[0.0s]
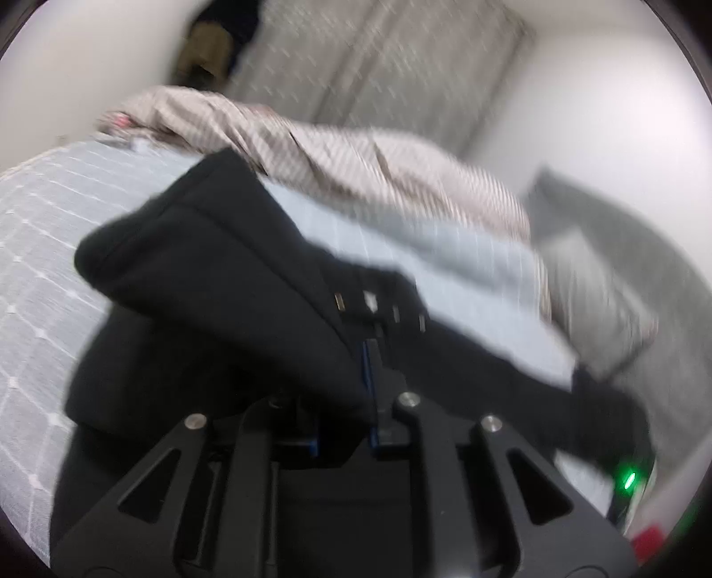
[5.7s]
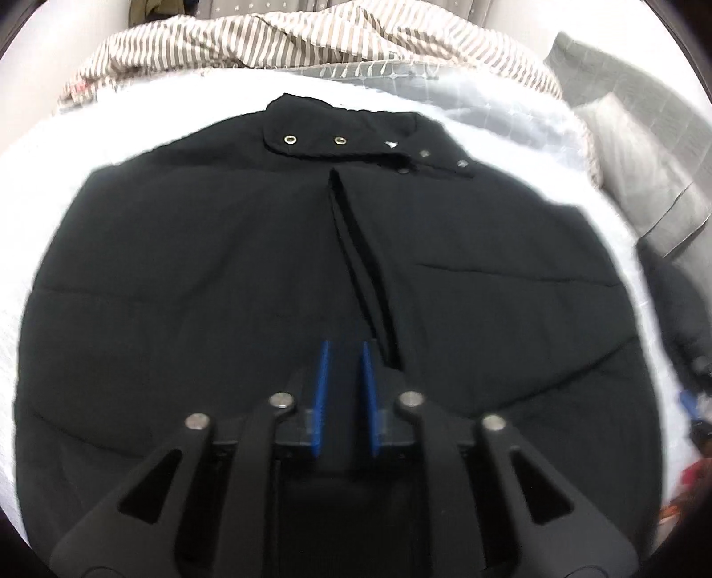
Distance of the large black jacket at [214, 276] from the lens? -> 15 centimeters
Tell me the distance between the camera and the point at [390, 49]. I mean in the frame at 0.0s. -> 148 centimeters
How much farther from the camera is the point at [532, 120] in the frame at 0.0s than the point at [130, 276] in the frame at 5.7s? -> 135 centimeters
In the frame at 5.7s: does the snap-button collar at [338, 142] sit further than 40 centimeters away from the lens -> no
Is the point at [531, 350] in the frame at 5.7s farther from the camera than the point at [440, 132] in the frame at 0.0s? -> no
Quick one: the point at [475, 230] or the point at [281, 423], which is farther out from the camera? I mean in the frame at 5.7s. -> the point at [475, 230]
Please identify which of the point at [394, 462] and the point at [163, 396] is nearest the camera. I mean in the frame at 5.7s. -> the point at [394, 462]
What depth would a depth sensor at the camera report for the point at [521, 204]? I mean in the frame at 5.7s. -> 24 centimeters
